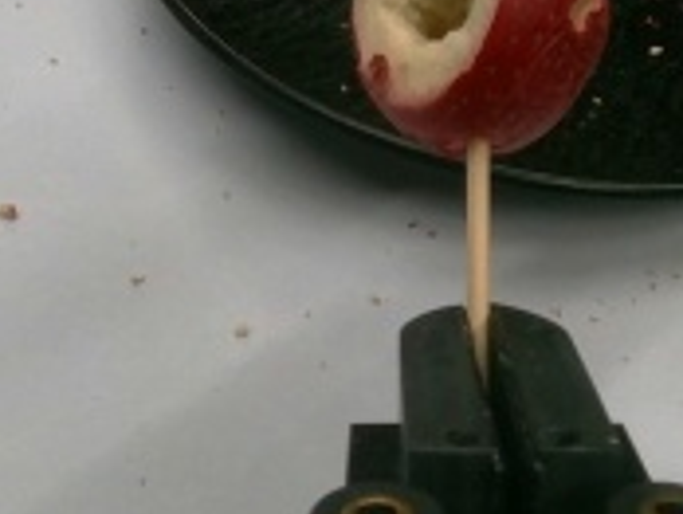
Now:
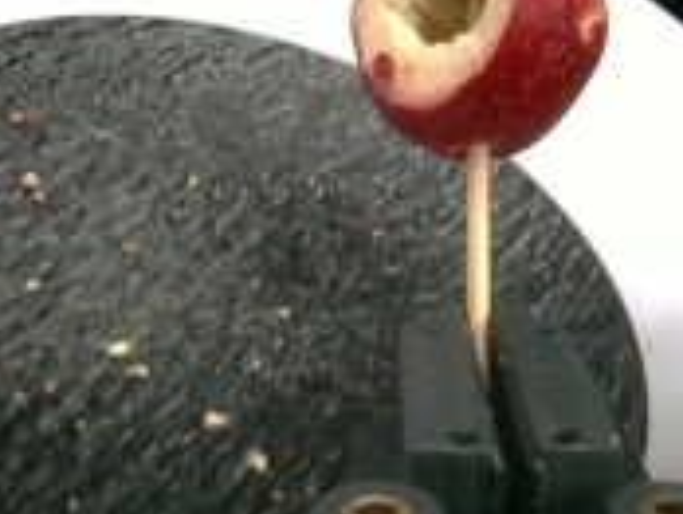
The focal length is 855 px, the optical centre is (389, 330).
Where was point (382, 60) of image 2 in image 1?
moved
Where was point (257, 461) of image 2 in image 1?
hidden
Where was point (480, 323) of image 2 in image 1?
on the gripper
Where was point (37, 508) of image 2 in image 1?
hidden
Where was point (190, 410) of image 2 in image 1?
hidden
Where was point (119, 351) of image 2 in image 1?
hidden
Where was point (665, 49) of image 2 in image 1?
out of view
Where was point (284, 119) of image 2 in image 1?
out of view
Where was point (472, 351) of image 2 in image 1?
on the gripper
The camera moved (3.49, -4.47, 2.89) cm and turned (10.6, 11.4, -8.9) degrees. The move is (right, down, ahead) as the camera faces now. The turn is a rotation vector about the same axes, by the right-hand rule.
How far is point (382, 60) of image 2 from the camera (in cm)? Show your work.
Same point in image 1: it moved, so can't triangulate
Estimated depth ~ 9.6 cm
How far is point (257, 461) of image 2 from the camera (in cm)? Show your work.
Same point in image 1: hidden, so can't triangulate
Estimated depth ~ 18.2 cm
